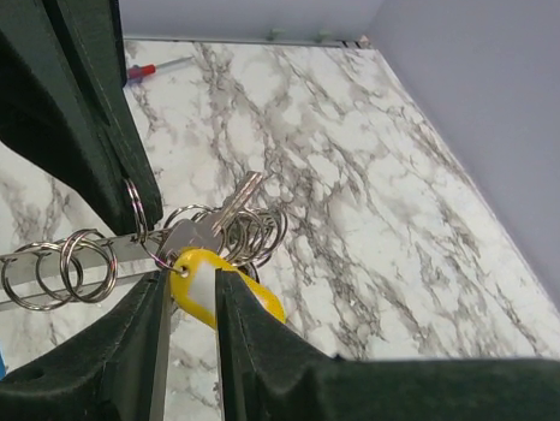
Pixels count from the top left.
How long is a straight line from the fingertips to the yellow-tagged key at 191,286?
2 mm
